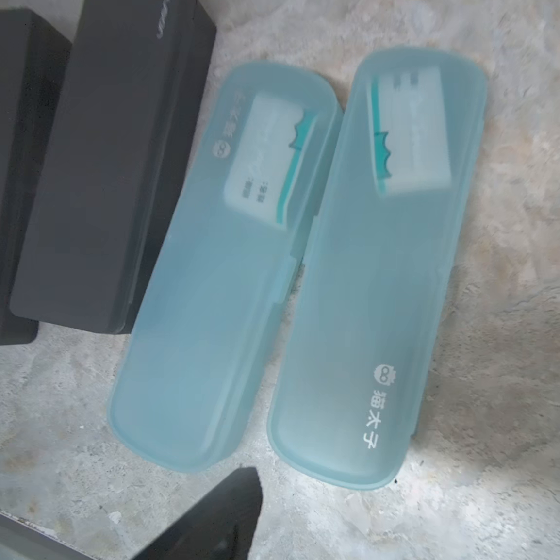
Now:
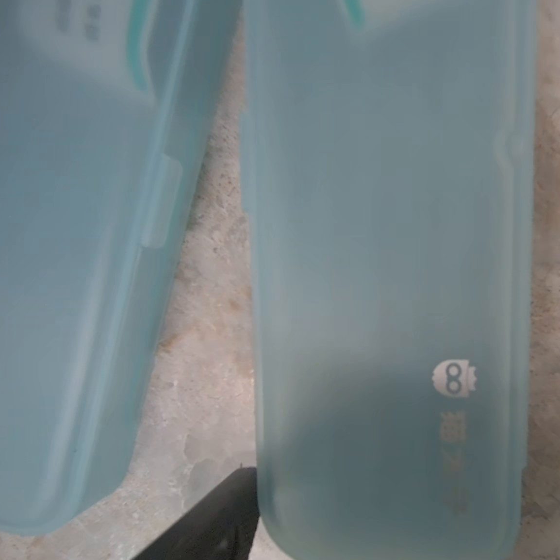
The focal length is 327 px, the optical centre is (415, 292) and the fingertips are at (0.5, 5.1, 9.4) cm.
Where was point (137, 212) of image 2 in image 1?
[270, 285]
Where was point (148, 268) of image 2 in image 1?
[272, 315]
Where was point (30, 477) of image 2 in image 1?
[194, 437]
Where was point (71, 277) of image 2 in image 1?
[231, 320]
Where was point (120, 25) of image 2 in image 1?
[275, 196]
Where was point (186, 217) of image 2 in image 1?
[291, 287]
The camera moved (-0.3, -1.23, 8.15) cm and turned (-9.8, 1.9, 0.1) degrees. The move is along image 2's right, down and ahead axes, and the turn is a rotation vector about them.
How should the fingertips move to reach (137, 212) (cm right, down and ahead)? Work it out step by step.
In image 1: (270, 285)
Lens distortion: small
Without the rotation = (270, 285) rotated by (9.8, -1.9, -0.1) degrees = (254, 228)
Shift in x = 254 - 137 = 117 px
Pixels from centre = 254 - 415 = -161 px
Depth = (focal length × move right - pixels from centre × move ahead) / shift = (327 × (-0.3) - (-161) × 8.15) / 117 = (-98.1 - (-1312.15)) / 117 = 1214.05 / 117 = 10.4 cm
Right of the camera = (x - centre x) × depth / focal length = (137 - 415) × 10.4 / 327 = -8.8 cm
Down from the camera = (y - centre y) × depth / focal length = (212 - 292) × 10.4 / 327 = -2.5 cm
Offset = (right, down, depth) - fingertips = (-8.8, -2.5, 10.4) - (0.5, 5.1, 9.4) = (-9.3, -7.6, 1.0) cm
Between the fingers? no
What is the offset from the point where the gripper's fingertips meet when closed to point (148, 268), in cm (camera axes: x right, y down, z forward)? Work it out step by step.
In image 1: (272, 315)
Lens distortion: small
Without the rotation = (272, 315) rotated by (9.8, -1.9, -0.1) degrees = (258, 259)
Shift in x = 258 - 148 = 110 px
Pixels from centre = 258 - 415 = -157 px
Depth = (focal length × move right - pixels from centre × move ahead) / shift = (327 × (-0.3) - (-157) × 8.15) / 110 = (-98.1 - (-1279.55)) / 110 = 1181.45 / 110 = 10.7 cm
Right of the camera = (x - centre x) × depth / focal length = (148 - 415) × 10.7 / 327 = -8.7 cm
Down from the camera = (y - centre y) × depth / focal length = (268 - 292) × 10.7 / 327 = -0.8 cm
Offset = (right, down, depth) - fingertips = (-8.7, -0.8, 10.7) - (0.5, 5.1, 9.4) = (-9.2, -5.9, 1.3) cm
Between the fingers? no
